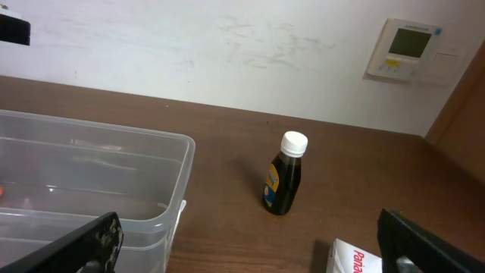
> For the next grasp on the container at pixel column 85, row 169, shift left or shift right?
Left.
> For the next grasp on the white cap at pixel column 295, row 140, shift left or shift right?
Right.
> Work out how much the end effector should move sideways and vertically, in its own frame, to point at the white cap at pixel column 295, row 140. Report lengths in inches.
2.6 inches right; 2.2 inches down.
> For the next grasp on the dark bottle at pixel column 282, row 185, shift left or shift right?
Right.
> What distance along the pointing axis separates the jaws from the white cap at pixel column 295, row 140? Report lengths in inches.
7.6 inches.
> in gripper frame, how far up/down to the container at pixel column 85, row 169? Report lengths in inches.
3.5 inches down.
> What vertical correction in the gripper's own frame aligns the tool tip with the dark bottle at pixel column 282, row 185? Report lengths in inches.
4.6 inches down.
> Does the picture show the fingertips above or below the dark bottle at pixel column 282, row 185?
Below.
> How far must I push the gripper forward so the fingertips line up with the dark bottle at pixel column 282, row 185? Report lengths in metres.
0.187 metres.
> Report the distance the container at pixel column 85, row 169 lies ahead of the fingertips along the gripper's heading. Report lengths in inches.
7.1 inches.
